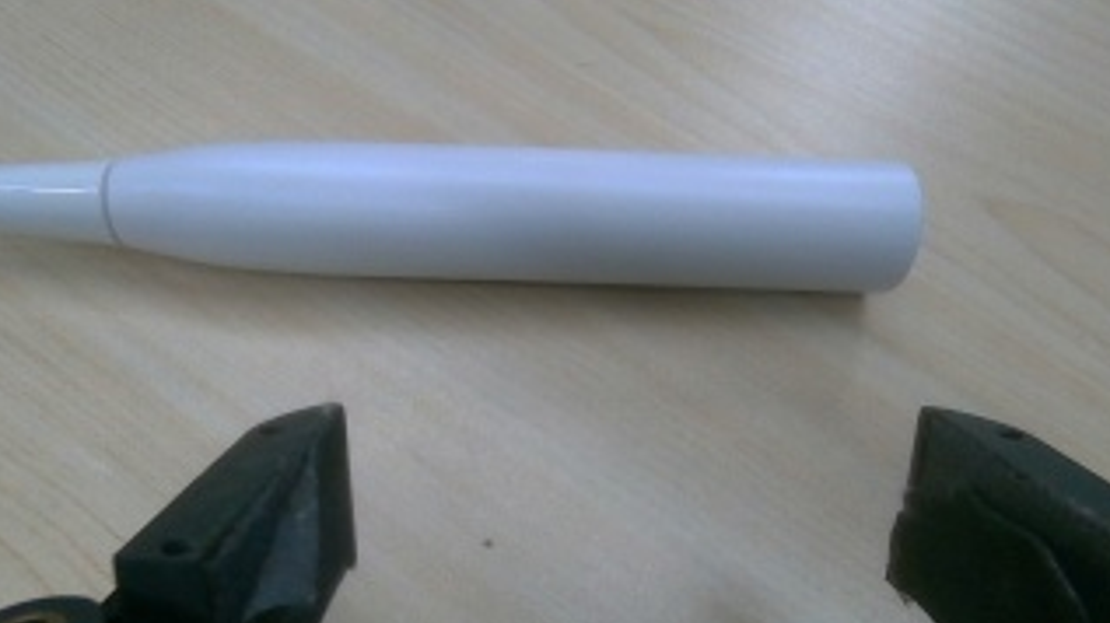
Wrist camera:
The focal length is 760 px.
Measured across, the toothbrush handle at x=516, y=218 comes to 0.9 inches.
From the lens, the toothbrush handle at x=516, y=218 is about 5.5 inches away.
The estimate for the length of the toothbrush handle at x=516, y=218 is 5.9 inches.
